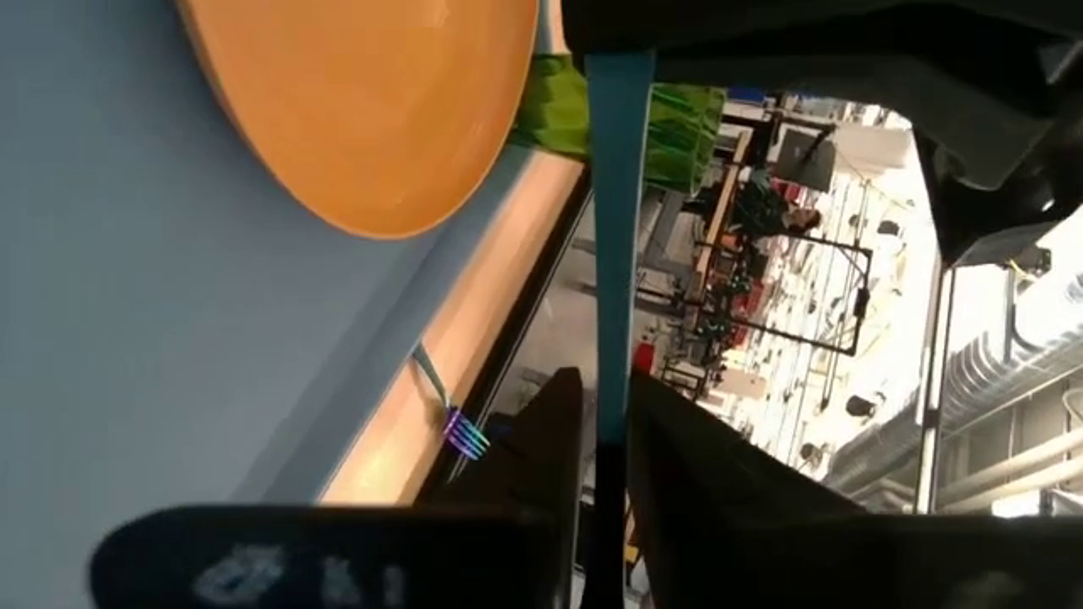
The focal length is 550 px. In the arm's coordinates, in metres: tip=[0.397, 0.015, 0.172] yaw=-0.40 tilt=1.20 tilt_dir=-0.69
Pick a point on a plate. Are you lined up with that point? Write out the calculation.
Plate: pixel (369, 87)
Where the gripper would land if it went straight down: (24, 230)
Error right in the picture ≈ 0.149 m
Error up in the picture ≈ 0.009 m
Picture right, in the arm's axes = (cos(yaw), sin(yaw)) = (cos(-0.40), sin(-0.40)) = (0.921, -0.389)
Picture up, in the arm's axes = (-sin(yaw), cos(yaw)) = (0.389, 0.921)
Move = error right · picture right + error up · picture up = 0.149 · (0.921, -0.389) + 0.009 · (0.389, 0.921) = (0.141, -0.050) m
Target = tip + move = (0.397, 0.015) + (0.141, -0.050) = (0.538, -0.035) m
Distance to move = √(0.141² + (-0.050)²) = 0.150 m
Lined up (within 0.02 m)? 0.150 ≥ 0.02, so no
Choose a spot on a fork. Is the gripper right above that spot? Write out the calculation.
Fork: pixel (464, 437)
Where the gripper would land if it went straight down: (24, 230)
Error right in the picture ≈ 0.208 m
Error up in the picture ≈ -0.315 m
Picture right, in the arm's axes = (cos(yaw), sin(yaw)) = (cos(-0.40), sin(-0.40)) = (0.921, -0.389)
Picture up, in the arm's axes = (-sin(yaw), cos(yaw)) = (0.389, 0.921)
Move = error right · picture right + error up · picture up = 0.208 · (0.921, -0.389) + (-0.315) · (0.389, 0.921) = (0.069, -0.371) m
Target = tip + move = (0.397, 0.015) + (0.069, -0.371) = (0.466, -0.356) m
Distance to move = √(0.069² + (-0.371)²) = 0.377 m
Lined up (within 0.02 m)? 0.377 ≥ 0.02, so no
